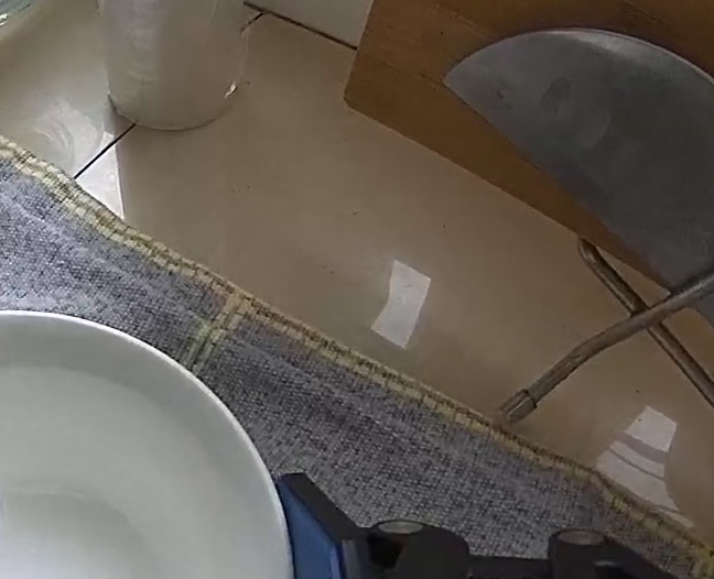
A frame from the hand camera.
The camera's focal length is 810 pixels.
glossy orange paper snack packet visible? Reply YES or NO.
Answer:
NO
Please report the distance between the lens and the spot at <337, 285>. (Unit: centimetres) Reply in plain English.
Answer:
In this image, the depth of the spot at <337, 285> is roughly 24.4 cm.
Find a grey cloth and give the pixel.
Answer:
<54, 247>
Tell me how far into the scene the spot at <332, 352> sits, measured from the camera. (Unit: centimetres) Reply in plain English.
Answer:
Looking through the camera, the spot at <332, 352> is about 22.8 cm away.
